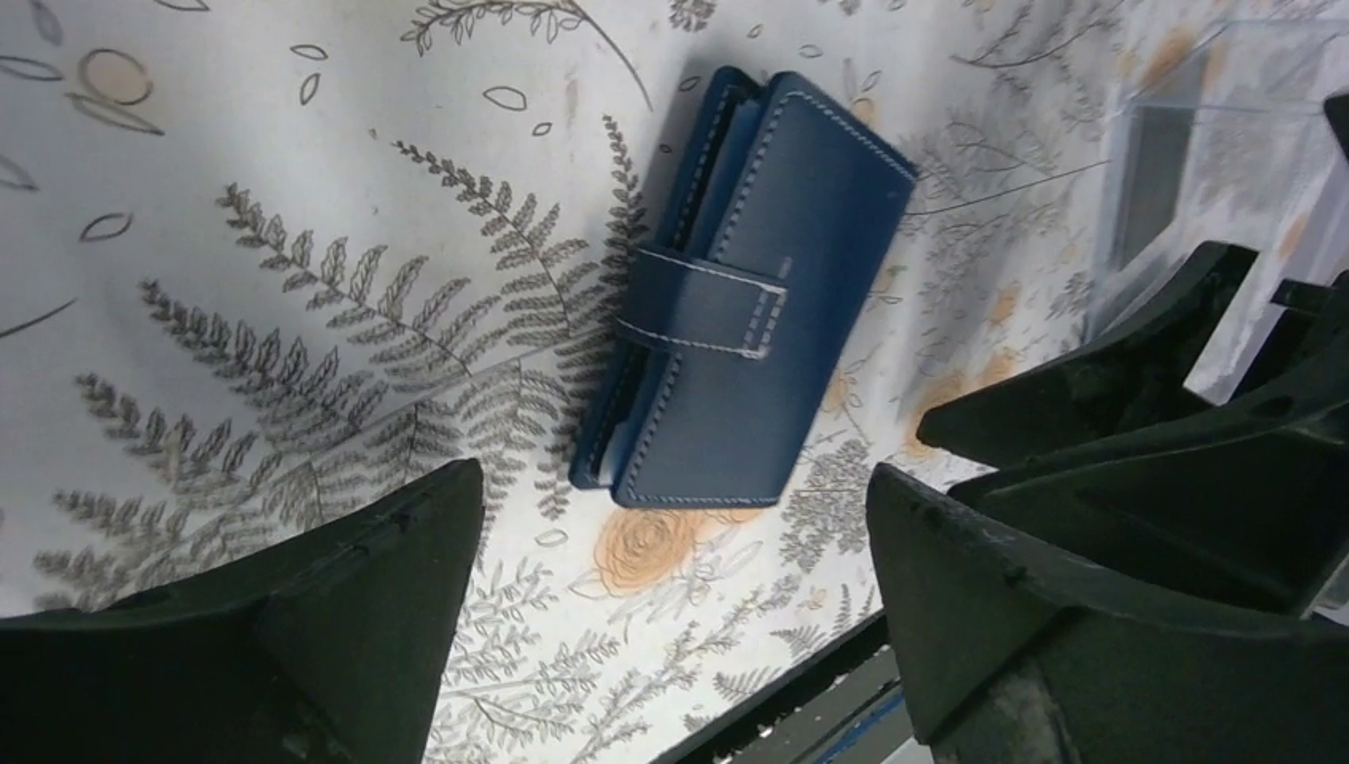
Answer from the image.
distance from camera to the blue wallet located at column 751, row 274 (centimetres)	15.7
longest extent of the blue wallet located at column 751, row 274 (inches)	4.1
